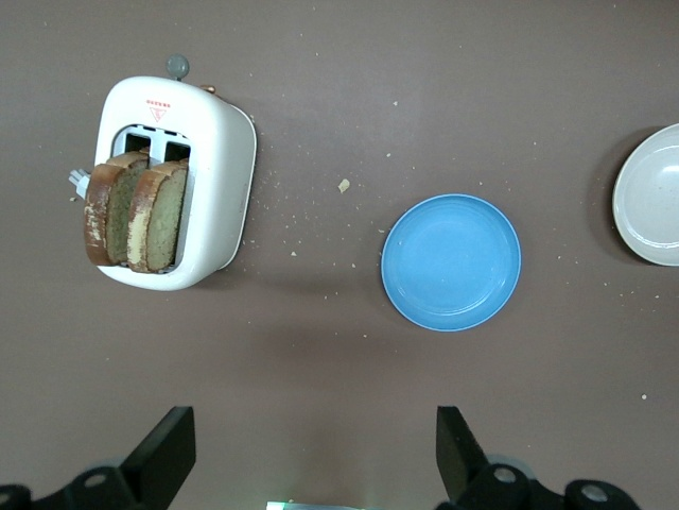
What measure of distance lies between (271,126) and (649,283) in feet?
1.975

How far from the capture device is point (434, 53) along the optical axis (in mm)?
550

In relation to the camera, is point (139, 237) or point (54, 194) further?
point (54, 194)

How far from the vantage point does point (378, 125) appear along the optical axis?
1.862 feet

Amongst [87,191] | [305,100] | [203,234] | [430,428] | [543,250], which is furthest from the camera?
[430,428]

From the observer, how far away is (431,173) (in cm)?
58.0

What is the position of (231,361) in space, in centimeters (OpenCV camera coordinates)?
(-17.2, 15.7, 63.3)

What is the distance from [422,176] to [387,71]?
149 millimetres

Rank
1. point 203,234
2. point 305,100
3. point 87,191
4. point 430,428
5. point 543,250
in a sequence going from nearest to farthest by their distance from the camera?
point 87,191, point 203,234, point 305,100, point 543,250, point 430,428

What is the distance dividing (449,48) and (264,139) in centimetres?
27.9

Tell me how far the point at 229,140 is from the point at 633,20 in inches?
21.75

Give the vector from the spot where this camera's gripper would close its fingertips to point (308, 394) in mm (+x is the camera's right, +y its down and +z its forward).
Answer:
(-45, 149, 480)

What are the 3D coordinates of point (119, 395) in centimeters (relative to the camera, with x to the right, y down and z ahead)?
(-35.4, 21.5, 64.4)

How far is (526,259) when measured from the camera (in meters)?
0.604

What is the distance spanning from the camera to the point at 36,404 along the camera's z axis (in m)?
0.646

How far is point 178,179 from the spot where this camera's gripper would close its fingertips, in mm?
321

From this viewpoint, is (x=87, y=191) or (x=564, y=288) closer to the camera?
(x=87, y=191)

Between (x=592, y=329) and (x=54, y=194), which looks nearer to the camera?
(x=54, y=194)

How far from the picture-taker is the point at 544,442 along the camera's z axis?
0.659 meters

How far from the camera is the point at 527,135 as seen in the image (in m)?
0.570

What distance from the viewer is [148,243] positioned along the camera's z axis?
37.3 centimetres

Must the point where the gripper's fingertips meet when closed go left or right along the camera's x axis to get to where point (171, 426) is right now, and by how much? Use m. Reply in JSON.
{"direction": "left", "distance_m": 0.045}

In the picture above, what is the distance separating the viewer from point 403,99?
1.841ft

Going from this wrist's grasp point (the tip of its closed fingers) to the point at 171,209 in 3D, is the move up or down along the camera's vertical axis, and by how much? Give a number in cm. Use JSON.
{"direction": "up", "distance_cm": 11.2}

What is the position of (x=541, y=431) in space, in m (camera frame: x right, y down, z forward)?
(0.319, 0.277, 0.655)

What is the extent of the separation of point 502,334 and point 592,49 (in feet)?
1.361

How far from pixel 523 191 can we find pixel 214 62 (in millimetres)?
465
